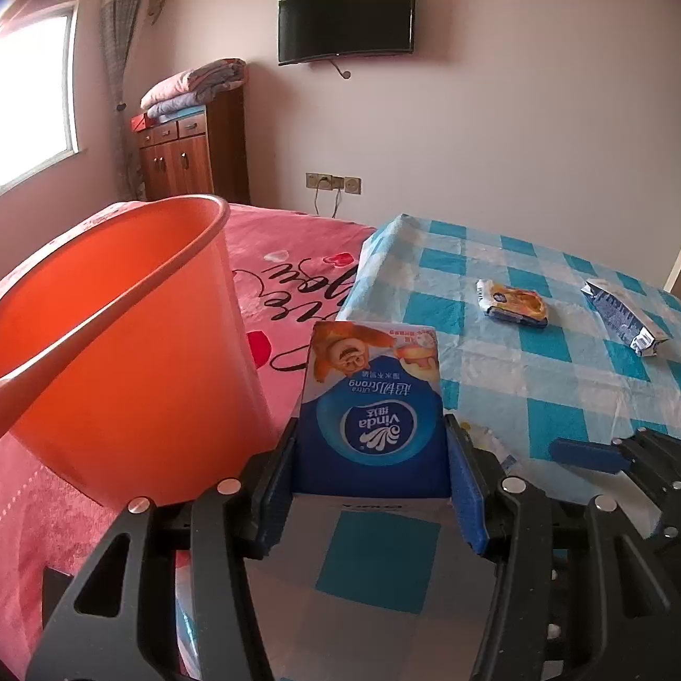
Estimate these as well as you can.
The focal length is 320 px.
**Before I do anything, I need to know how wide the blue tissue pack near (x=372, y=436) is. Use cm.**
roughly 5.0 cm

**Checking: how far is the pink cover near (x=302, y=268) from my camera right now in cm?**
roughly 56.1 cm

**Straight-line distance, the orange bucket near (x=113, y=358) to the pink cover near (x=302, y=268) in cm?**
roughly 49.4 cm

